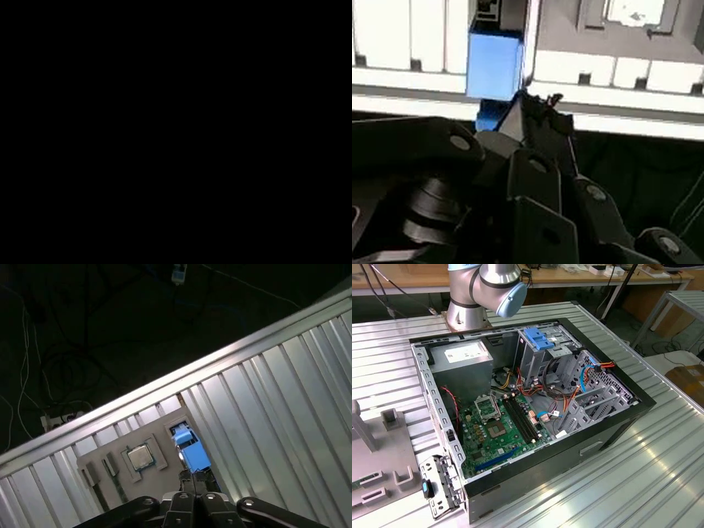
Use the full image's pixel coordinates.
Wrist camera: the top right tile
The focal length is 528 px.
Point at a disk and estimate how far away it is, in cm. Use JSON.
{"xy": [497, 66], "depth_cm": 20.0}
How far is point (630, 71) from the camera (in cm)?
36.2
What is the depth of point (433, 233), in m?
0.112
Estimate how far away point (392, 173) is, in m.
0.101
